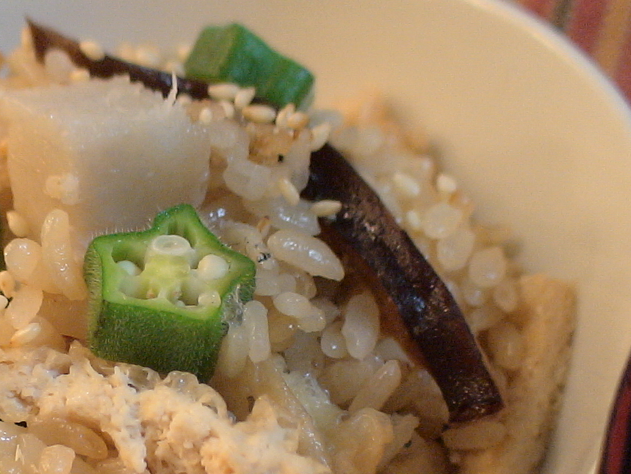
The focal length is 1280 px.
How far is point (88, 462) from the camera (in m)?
0.13
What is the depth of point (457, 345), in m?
0.14
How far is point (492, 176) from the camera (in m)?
0.16
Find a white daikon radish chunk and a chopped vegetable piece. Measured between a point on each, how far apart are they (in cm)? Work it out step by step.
White daikon radish chunk: pixel (102, 154), depth: about 13.0 cm
Chopped vegetable piece: pixel (405, 284), depth: about 13.8 cm
Gap in the image plane: about 3.5 cm
Depth gap = 13.8 - 13.0 = 0.8 cm
Straight-line distance = sqrt(gap in the image plane^2 + depth gap^2) = sqrt(3.5^2 + 0.8^2) = 3.6 cm
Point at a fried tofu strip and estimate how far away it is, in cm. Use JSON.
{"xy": [159, 434], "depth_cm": 12.1}
